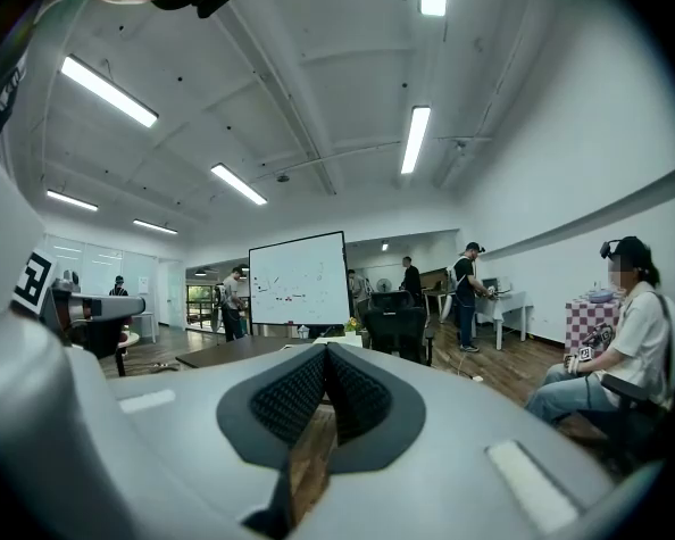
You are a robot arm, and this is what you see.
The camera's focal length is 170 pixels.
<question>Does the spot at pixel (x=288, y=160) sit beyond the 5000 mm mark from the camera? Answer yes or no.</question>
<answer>no</answer>
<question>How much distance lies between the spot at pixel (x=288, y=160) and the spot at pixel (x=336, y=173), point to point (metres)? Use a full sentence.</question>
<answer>The segment joining the spot at pixel (x=288, y=160) and the spot at pixel (x=336, y=173) has a length of 0.984 m.</answer>
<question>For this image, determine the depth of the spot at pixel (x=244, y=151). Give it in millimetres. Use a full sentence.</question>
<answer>Measured from the camera, the spot at pixel (x=244, y=151) is 2408 mm away.</answer>
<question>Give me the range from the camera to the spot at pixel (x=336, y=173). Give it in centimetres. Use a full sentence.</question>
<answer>The spot at pixel (x=336, y=173) is at a depth of 312.3 cm.</answer>
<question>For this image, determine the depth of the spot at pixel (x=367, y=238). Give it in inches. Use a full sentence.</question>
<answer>The distance between the lens and the spot at pixel (x=367, y=238) is 142.9 in.</answer>
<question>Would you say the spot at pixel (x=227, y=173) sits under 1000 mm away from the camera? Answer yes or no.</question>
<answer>no</answer>
